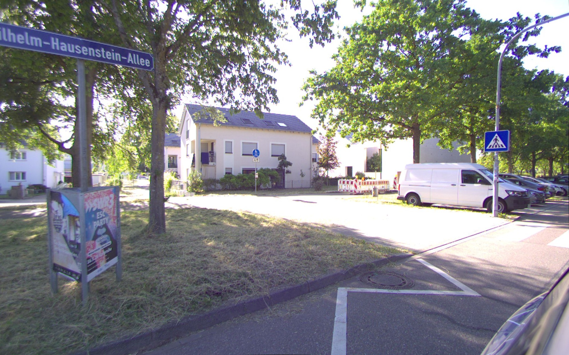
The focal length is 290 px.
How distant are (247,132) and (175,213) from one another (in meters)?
24.2

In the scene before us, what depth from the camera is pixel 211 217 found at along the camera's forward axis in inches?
348

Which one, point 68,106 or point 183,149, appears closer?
point 68,106

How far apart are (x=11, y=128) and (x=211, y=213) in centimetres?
1615

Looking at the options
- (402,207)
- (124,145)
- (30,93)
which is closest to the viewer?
(402,207)

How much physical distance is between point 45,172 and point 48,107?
111ft

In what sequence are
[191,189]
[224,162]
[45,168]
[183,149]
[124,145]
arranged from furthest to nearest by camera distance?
1. [124,145]
2. [45,168]
3. [183,149]
4. [224,162]
5. [191,189]

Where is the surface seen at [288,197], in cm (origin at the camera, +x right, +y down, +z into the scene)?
(46, 138, 1781)

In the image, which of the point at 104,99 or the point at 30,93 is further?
the point at 104,99

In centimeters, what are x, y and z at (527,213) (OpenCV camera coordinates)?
(966, 150, 1151)

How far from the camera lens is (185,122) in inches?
1419

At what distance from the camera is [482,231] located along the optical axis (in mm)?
8160

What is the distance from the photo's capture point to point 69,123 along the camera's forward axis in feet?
52.8

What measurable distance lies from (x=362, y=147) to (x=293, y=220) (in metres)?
47.9

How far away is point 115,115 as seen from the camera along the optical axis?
19982mm

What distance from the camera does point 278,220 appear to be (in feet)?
29.0

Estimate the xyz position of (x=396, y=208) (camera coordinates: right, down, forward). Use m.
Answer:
(5.02, 1.42, 12.73)

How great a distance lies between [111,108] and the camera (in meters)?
19.5

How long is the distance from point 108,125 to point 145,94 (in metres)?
16.9

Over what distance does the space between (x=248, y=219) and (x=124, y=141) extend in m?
67.9

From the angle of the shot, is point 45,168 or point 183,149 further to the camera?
point 45,168

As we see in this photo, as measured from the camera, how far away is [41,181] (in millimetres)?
40074

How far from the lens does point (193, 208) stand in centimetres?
1132
